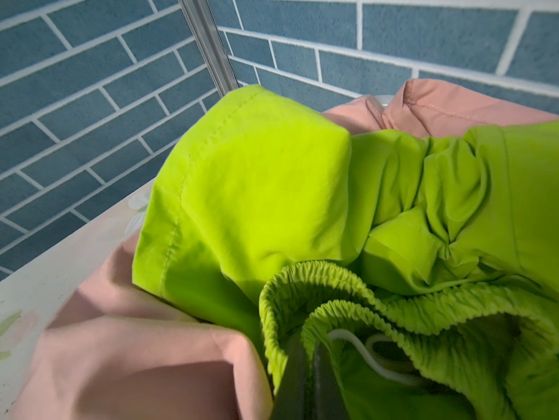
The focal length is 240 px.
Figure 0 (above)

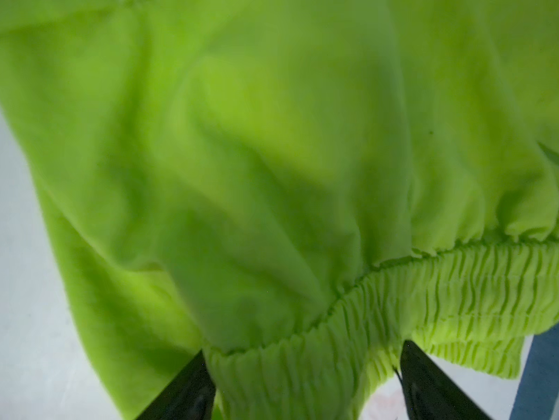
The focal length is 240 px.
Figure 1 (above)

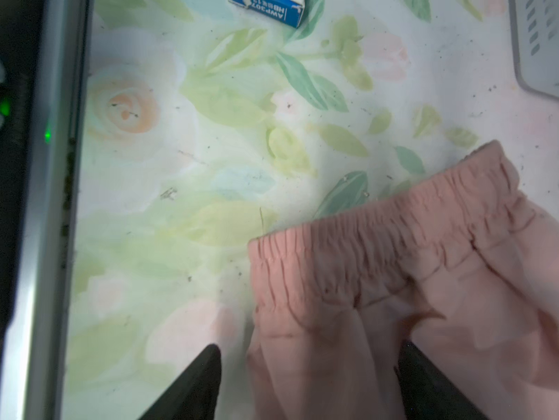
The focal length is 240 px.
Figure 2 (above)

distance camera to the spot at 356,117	15.8 cm
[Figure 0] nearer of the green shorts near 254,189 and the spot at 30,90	The green shorts near 254,189
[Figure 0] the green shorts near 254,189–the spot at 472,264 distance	12.8 cm
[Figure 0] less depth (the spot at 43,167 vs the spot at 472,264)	The spot at 472,264
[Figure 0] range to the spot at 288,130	9.7 cm
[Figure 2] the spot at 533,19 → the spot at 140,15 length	29.1 cm
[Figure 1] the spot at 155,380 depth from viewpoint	9.8 cm
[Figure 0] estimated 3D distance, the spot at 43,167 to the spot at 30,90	9.8 cm
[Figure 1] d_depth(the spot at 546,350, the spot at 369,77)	11.8 cm
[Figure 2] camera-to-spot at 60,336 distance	11.7 cm
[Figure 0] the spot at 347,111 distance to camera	19.7 cm
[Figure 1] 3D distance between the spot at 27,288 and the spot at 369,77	14.4 cm
